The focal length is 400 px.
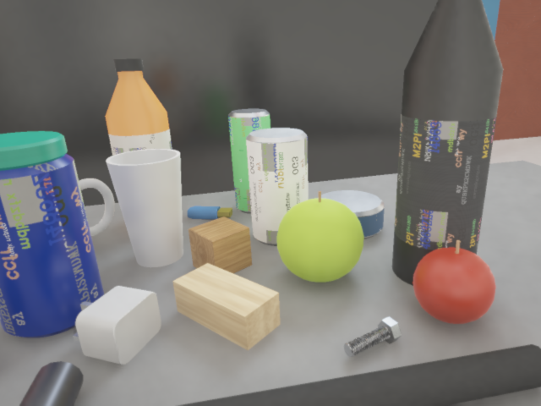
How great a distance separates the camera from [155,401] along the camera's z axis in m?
0.256

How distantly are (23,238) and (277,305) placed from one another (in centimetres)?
18.6

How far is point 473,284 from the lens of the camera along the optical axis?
27.5 centimetres

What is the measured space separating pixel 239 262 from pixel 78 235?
5.71 inches

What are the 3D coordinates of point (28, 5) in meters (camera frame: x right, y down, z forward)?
(-0.402, -0.329, 0.701)

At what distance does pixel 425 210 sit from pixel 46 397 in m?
0.290

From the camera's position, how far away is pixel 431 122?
0.303 m

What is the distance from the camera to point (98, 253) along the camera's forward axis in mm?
458

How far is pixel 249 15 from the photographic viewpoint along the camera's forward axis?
76.7 cm

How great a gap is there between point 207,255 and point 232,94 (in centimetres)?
50.1

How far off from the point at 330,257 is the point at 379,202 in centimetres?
15.7

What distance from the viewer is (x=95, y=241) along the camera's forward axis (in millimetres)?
489

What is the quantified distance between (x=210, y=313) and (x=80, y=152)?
60.2 cm

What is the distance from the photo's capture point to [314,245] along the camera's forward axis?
13.14 inches

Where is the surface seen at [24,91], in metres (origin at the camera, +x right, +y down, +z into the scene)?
(-0.432, -0.196, 0.742)

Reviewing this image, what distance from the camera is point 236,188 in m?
0.542

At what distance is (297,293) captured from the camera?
1.171ft

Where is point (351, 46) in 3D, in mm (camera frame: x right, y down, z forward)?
(168, -326, 821)
